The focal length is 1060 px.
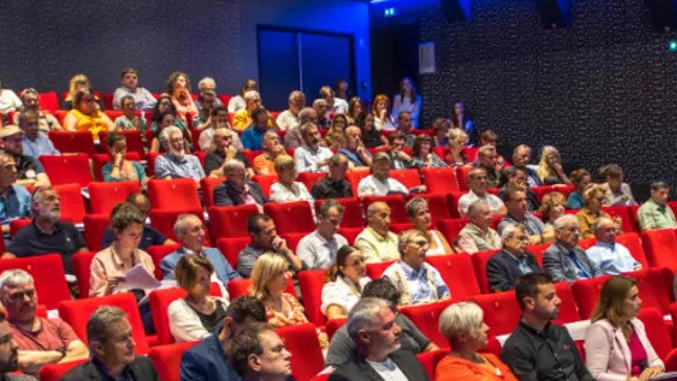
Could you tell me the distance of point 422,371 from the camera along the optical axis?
12.1 feet

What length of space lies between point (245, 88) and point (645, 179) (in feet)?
14.0

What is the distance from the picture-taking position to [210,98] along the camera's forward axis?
10.3 metres

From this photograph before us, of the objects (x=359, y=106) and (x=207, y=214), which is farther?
(x=359, y=106)

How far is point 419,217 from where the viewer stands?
6.86 m

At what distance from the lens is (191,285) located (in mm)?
4510

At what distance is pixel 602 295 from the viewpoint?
4373 mm

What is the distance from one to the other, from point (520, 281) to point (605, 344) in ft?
1.73

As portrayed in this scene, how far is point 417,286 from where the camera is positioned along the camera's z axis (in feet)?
18.9

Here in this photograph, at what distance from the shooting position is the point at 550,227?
762 centimetres

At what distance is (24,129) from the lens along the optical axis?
7762 millimetres

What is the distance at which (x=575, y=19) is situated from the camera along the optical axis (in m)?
11.7

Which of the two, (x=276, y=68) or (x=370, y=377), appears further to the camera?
(x=276, y=68)

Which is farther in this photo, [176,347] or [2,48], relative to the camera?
[2,48]

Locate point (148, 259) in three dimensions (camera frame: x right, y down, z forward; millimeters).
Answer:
(-955, 356, 5422)

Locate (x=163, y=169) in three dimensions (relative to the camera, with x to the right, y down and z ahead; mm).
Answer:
(-1269, -145, 7905)

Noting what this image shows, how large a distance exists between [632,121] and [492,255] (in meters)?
5.45

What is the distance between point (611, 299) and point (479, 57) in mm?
8768

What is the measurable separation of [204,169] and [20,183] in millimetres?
1735

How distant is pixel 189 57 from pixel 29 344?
8928 mm

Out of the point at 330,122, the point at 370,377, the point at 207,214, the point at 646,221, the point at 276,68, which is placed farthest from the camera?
the point at 276,68

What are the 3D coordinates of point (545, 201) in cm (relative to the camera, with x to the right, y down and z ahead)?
(160, 9, 803)

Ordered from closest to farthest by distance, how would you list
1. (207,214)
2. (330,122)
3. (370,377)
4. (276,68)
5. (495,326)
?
1. (370,377)
2. (495,326)
3. (207,214)
4. (330,122)
5. (276,68)
